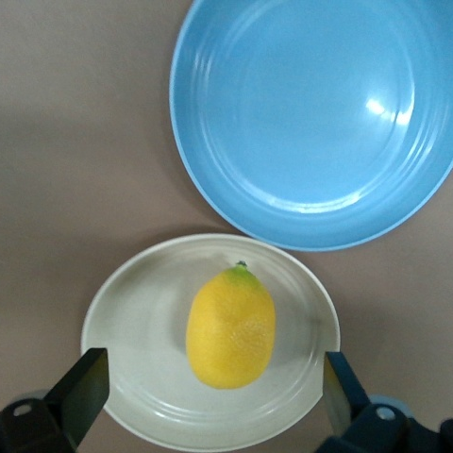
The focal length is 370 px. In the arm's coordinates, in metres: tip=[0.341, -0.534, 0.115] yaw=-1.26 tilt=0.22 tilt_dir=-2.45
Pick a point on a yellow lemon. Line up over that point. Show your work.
Yellow lemon: pixel (230, 327)
Going straight down, the gripper lands at: (213, 287)
Offset right in the image: about 0.010 m
Offset up in the image: about -0.020 m
Image right, in the arm's axes = (cos(yaw), sin(yaw)) = (cos(-1.26), sin(-1.26)) = (0.306, -0.952)
Image up, in the arm's axes = (-sin(yaw), cos(yaw)) = (0.952, 0.306)
Move = offset right * image right + offset up * image up = 0.010 * (0.306, -0.952) + (-0.020) * (0.952, 0.306) = (-0.016, -0.016) m
Target = tip + move = (0.341, -0.534) + (-0.016, -0.016) = (0.325, -0.550) m
Length of the move = sqrt((-0.016)^2 + (-0.016)^2) = 0.023 m
Lined up already (within 0.02 m)? 0.023 >= 0.02, so no
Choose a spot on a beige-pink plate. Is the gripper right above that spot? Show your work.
Beige-pink plate: pixel (137, 316)
Going straight down, the gripper lands at: (213, 287)
Offset right in the image: about -0.060 m
Offset up in the image: about -0.036 m
Image right, in the arm's axes = (cos(yaw), sin(yaw)) = (cos(-1.26), sin(-1.26)) = (0.306, -0.952)
Image up, in the arm's axes = (-sin(yaw), cos(yaw)) = (0.952, 0.306)
Move = offset right * image right + offset up * image up = -0.060 * (0.306, -0.952) + (-0.036) * (0.952, 0.306) = (-0.053, 0.046) m
Target = tip + move = (0.341, -0.534) + (-0.053, 0.046) = (0.288, -0.488) m
Length of the move = sqrt((-0.053)^2 + 0.046^2) = 0.070 m
Lined up (within 0.02 m)? 0.070 >= 0.02, so no
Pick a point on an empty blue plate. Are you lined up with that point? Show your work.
Empty blue plate: pixel (326, 114)
Going straight down, the gripper lands at: (213, 287)
Offset right in the image: about 0.082 m
Offset up in the image: about 0.109 m
Image right, in the arm's axes = (cos(yaw), sin(yaw)) = (cos(-1.26), sin(-1.26)) = (0.306, -0.952)
Image up, in the arm's axes = (-sin(yaw), cos(yaw)) = (0.952, 0.306)
Move = offset right * image right + offset up * image up = 0.082 * (0.306, -0.952) + 0.109 * (0.952, 0.306) = (0.129, -0.045) m
Target = tip + move = (0.341, -0.534) + (0.129, -0.045) = (0.470, -0.579) m
Length of the move = sqrt(0.129^2 + (-0.045)^2) = 0.137 m
Lined up (within 0.02 m)? 0.137 >= 0.02, so no
